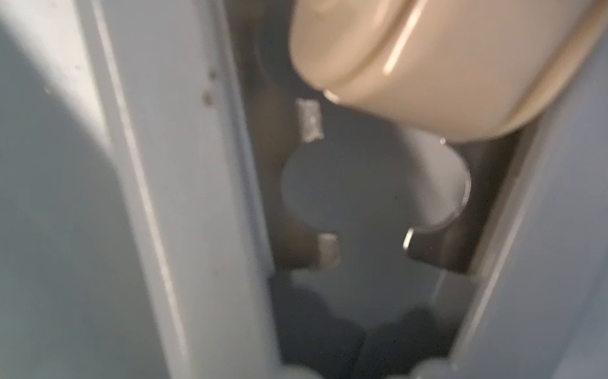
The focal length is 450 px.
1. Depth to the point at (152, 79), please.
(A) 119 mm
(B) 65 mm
B
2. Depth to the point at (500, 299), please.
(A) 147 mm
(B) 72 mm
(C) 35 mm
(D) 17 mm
B
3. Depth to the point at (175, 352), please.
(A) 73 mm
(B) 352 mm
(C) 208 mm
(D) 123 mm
A
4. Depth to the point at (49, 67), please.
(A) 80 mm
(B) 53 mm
A
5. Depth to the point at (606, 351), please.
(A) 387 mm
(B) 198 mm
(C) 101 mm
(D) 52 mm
C
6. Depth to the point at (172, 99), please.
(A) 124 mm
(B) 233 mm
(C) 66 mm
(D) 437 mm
C
